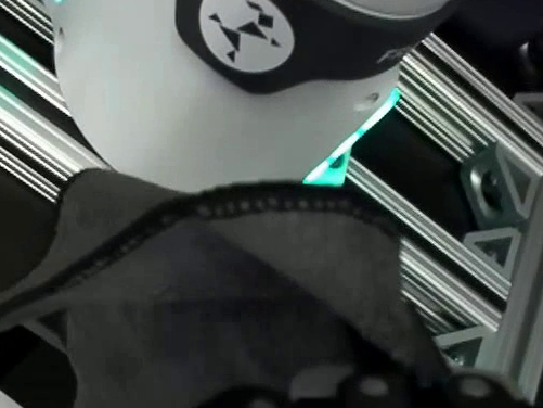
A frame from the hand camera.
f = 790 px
Q: Tell me the distance between the camera and the surface at 196,171. Give it in m. Digits only.
A: 0.362
Q: distance from camera to the surface at 400,171 (m)? Digits only.
A: 0.513
Q: Compared with the surface at 110,141, is the surface at 323,307 farther from the camera?
A: nope
Q: Let me know whether the surface at 313,32 is farther from the camera than 0.11 m.
A: yep
Q: What's the camera's distance to the surface at 507,303 (m)? Digits only.
A: 0.473
Q: Compute the depth of the surface at 67,15 in camera coordinates. Give it in m. Digits only.
A: 0.357
